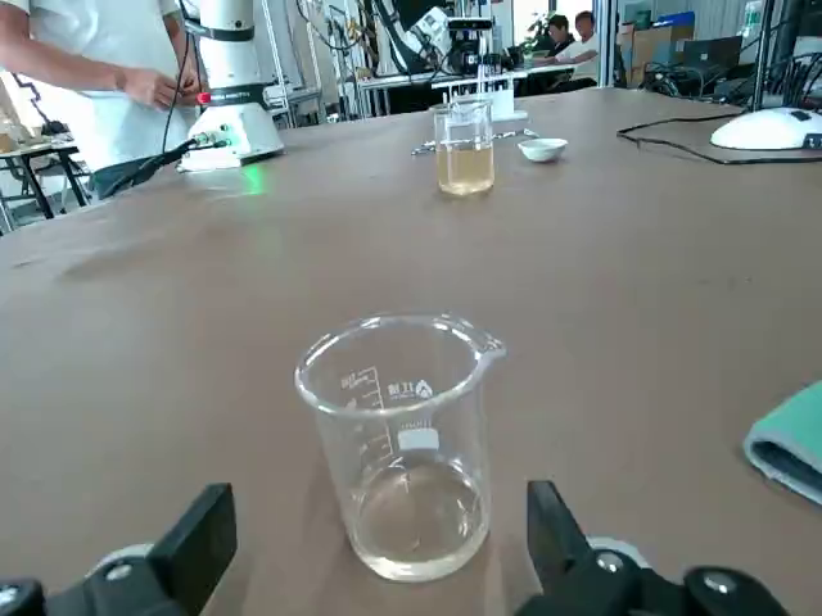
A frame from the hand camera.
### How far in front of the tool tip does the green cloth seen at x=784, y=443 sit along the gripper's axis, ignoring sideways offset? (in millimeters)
Approx. 23 millimetres

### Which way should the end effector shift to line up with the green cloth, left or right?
Right

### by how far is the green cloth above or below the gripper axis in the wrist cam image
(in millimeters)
Up by 4 millimetres

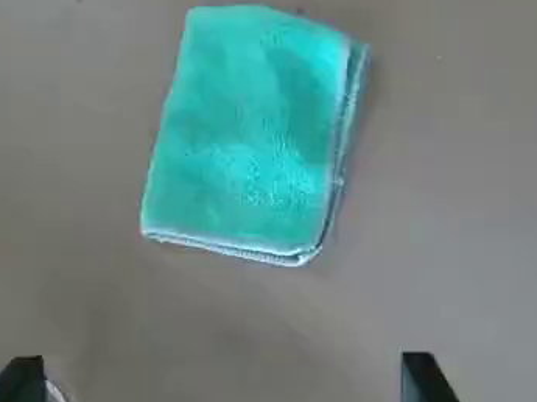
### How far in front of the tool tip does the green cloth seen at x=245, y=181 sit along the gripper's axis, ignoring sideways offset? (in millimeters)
Approx. 202 millimetres

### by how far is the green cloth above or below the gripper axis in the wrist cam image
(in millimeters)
Up by 11 millimetres

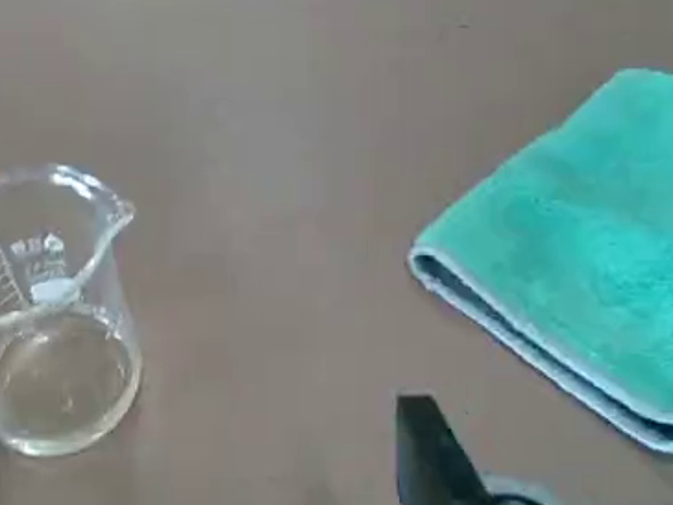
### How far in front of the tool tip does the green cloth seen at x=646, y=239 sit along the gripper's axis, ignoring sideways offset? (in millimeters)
Approx. 95 millimetres

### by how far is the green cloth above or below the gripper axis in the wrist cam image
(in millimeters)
Up by 13 millimetres

